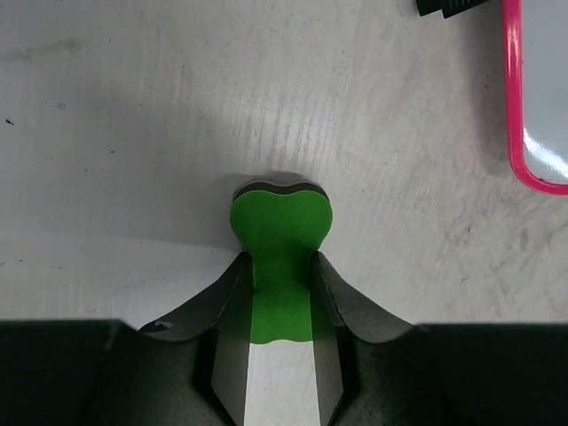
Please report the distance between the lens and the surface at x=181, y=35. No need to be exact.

12 centimetres

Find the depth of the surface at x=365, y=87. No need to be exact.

15 centimetres

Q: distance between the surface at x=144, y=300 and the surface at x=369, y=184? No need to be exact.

11 centimetres

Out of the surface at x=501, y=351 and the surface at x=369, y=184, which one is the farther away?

The surface at x=369, y=184

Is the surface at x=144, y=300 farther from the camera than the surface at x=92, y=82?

Yes

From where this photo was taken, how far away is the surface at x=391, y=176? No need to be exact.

17 centimetres

